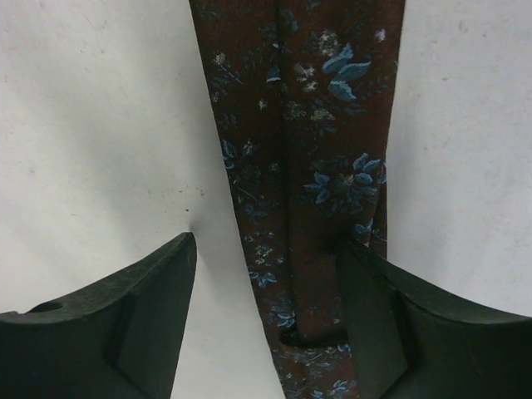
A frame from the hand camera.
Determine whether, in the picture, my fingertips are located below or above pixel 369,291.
Above.
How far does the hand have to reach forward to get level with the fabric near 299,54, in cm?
0.9 cm.
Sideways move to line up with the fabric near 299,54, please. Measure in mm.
Right 10 mm.
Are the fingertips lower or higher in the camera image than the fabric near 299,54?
Lower.
